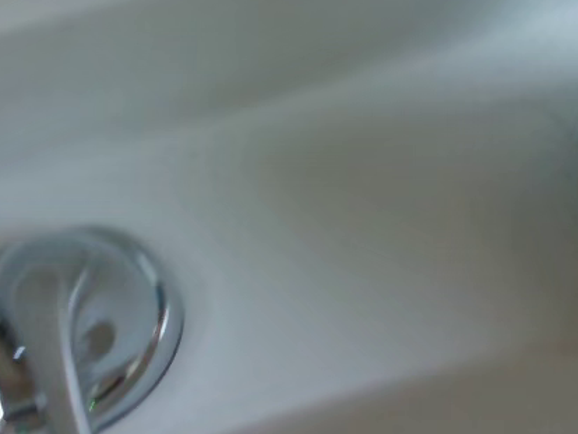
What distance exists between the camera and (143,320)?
21.8 centimetres

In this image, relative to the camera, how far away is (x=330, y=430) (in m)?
0.219

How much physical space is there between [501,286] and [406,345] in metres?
0.032

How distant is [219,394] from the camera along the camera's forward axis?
0.719ft

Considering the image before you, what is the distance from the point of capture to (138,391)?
0.216 meters

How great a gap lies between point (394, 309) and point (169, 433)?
0.222 ft

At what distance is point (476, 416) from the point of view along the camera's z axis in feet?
0.731

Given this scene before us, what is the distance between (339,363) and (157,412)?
0.161ft

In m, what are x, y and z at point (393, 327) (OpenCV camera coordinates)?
(0.028, 0.030, 0.228)

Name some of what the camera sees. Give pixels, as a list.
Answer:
- cold water lever (73, 397)

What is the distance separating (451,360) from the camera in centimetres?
22.7

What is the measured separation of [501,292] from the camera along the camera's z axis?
0.233m

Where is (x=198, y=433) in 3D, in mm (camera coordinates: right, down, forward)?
(-23, 55, 216)

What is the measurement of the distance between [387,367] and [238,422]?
4.2 centimetres

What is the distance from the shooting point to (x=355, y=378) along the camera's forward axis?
223 mm
